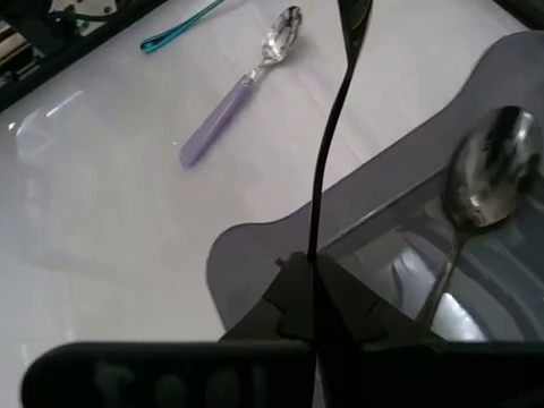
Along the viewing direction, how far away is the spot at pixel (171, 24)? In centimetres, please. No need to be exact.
39 centimetres.
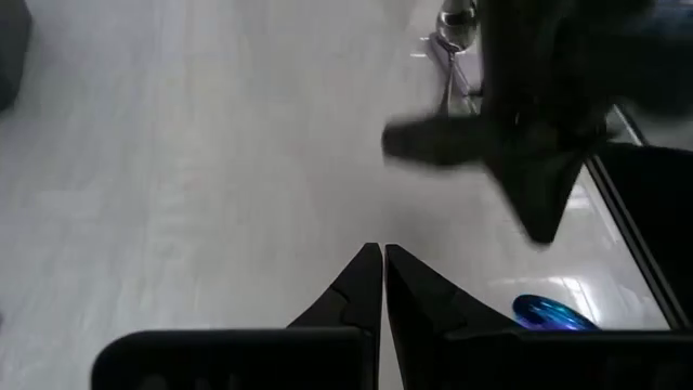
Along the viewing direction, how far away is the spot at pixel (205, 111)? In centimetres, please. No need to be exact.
27 centimetres.
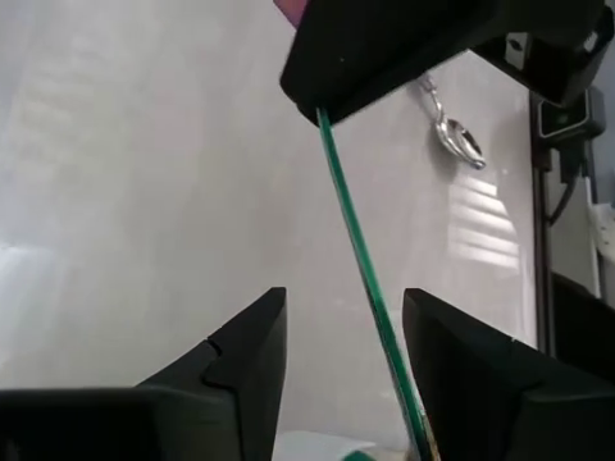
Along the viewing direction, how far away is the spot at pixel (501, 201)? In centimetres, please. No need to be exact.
37 centimetres.
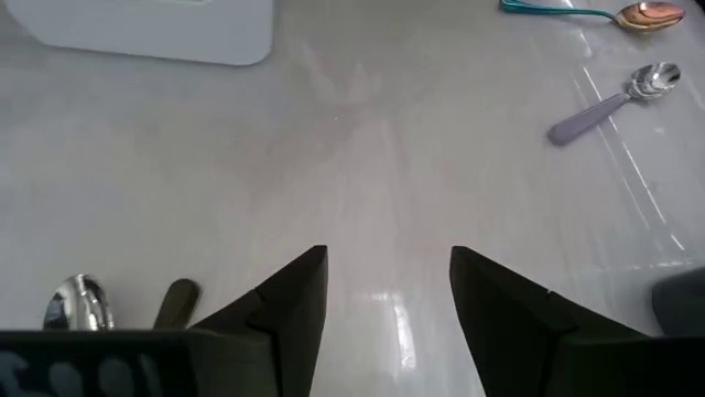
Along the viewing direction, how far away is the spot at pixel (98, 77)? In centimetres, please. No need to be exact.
26 centimetres.
